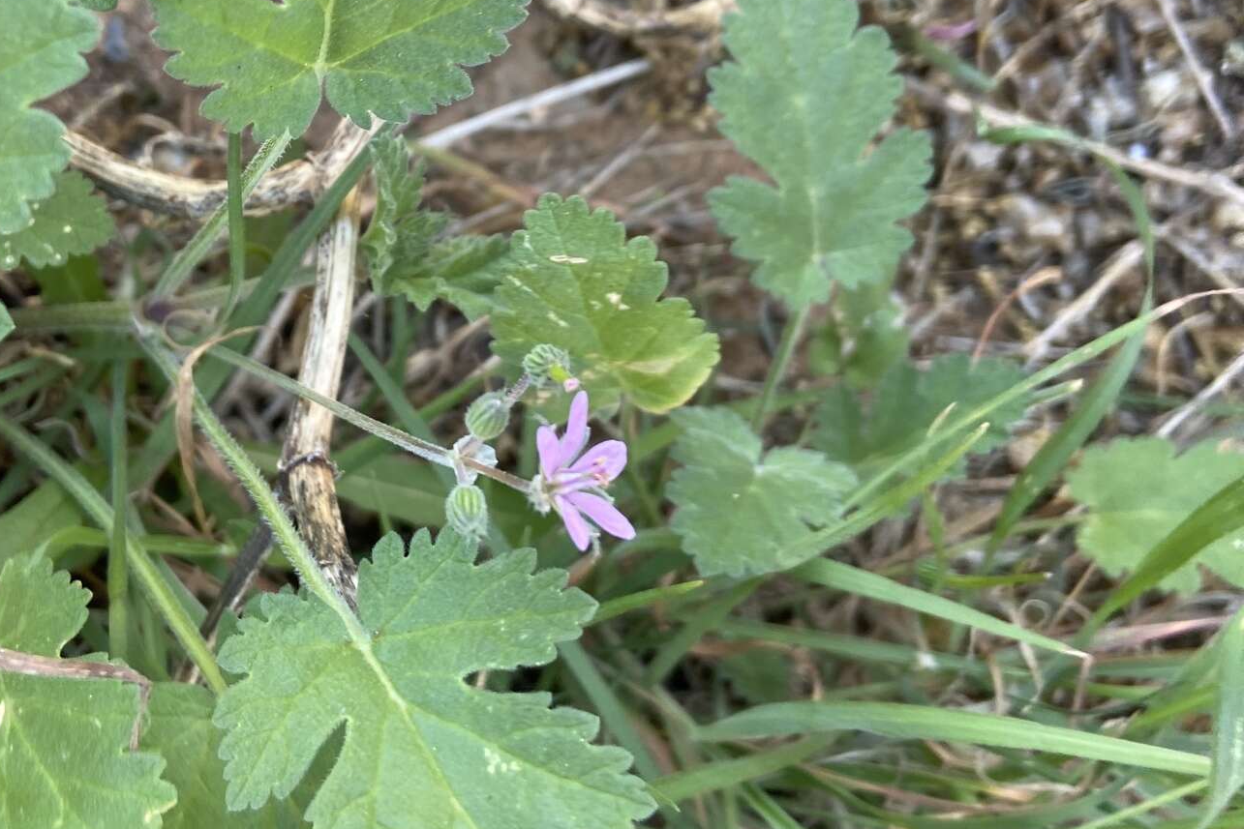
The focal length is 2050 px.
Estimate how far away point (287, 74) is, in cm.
18.7
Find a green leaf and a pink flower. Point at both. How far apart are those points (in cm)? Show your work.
Green leaf: at (464, 814), depth ~ 17.6 cm
Pink flower: at (580, 478), depth ~ 18.9 cm
Offset in the image plane ~ 2.9 cm
Depth offset = 18.9 - 17.6 = 1.3 cm
Straight-line distance = sqrt(offset in the image plane**2 + depth offset**2) = sqrt(2.9**2 + 1.3**2) = 3.2 cm
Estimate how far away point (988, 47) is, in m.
0.262
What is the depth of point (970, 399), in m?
0.226
